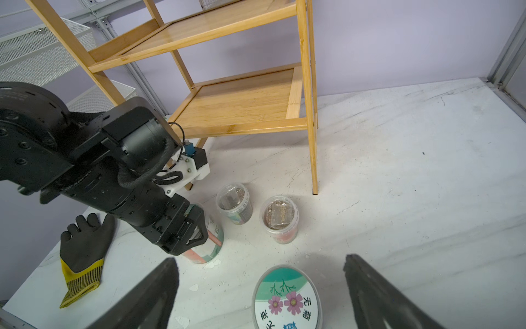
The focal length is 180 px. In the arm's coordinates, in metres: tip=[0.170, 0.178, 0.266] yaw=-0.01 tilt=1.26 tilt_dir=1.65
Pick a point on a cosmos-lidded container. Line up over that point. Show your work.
Cosmos-lidded container: pixel (286, 298)
Going straight down, the gripper lands at: (302, 317)
Gap right in the picture ≈ -0.016 m
Gap up in the picture ≈ 0.018 m
Picture right, in the arm's axes = (cos(yaw), sin(yaw)) = (cos(-0.01), sin(-0.01)) = (1.000, -0.010)
Picture up, in the arm's axes = (-sin(yaw), cos(yaw)) = (0.010, 1.000)
Move = gap right × picture right + gap up × picture up = -0.016 × (1.000, -0.010) + 0.018 × (0.010, 1.000) = (-0.016, 0.018) m
Target = tip + move = (0.170, 0.178) + (-0.016, 0.018) = (0.154, 0.196) m
Length of the move = √((-0.016)² + 0.018²) = 0.024 m
Lined up before moving (within 0.02 m)? 0.024 ≥ 0.02, so no
